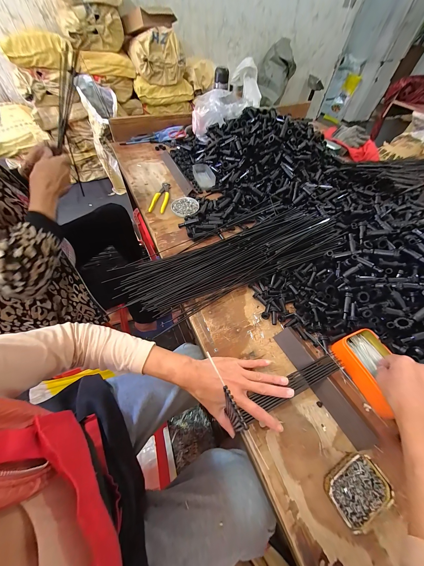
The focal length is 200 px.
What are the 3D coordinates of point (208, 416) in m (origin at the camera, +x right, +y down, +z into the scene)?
(-0.018, 0.633, 0.948)

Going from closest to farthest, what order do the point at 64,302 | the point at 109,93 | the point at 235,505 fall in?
the point at 235,505
the point at 64,302
the point at 109,93

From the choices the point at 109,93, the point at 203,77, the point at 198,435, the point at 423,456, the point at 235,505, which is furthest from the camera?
the point at 203,77

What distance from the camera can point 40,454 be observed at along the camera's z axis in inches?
8.02

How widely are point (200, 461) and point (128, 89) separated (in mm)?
2427

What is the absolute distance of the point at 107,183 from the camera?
1940 mm

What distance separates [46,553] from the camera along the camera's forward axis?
17.5 cm

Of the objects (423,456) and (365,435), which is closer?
(423,456)

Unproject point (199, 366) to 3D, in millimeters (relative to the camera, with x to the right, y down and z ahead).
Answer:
(-23, 153, 364)

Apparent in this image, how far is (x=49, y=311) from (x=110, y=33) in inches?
82.47

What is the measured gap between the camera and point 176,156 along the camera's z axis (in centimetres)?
83.6

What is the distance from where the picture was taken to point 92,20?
1.331 m

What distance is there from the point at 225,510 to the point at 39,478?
0.988 ft

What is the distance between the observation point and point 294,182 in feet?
2.209

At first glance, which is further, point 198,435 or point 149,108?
point 149,108

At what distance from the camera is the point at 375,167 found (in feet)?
2.398

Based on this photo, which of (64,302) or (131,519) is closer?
(131,519)

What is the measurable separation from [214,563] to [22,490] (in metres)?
0.327

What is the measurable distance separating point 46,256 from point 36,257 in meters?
0.019

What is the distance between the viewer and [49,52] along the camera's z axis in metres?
1.342

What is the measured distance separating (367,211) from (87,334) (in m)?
0.778

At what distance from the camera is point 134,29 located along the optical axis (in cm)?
150.2

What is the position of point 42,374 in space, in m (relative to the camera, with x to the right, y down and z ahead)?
(-0.253, 0.136, 0.297)
